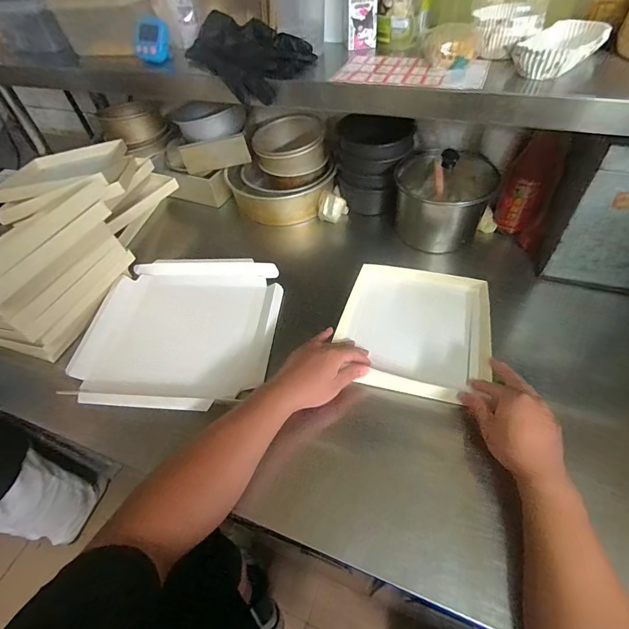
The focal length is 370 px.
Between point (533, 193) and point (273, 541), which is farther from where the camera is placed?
point (273, 541)

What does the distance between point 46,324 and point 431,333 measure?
0.626 m

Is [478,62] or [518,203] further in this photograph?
[518,203]

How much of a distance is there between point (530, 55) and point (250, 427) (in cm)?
58.2

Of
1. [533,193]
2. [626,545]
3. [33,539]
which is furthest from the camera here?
[33,539]

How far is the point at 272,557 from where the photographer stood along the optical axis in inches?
40.64

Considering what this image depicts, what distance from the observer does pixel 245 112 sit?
0.855 meters

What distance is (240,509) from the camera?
492 millimetres

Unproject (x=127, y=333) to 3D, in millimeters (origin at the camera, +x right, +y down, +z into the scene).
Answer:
(-332, 35, 650)

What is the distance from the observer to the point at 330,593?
3.311 feet

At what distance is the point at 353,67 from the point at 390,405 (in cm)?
50.8

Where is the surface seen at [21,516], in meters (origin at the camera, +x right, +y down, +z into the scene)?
(-0.759, 0.525, 0.946)

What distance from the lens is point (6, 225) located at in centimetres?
69.9

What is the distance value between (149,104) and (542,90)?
960mm

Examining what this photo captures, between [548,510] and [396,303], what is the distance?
15.05 inches

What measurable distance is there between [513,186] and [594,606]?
0.636m

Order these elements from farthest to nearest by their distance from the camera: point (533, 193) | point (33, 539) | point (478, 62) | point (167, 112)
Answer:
point (33, 539), point (167, 112), point (533, 193), point (478, 62)

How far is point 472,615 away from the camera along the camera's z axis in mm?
387

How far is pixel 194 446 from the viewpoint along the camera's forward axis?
0.438 meters

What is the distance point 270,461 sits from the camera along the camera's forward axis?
532mm

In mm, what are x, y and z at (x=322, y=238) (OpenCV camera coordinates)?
(20, -181, 877)

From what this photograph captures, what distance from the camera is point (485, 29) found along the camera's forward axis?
504mm

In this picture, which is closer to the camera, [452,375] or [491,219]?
[452,375]
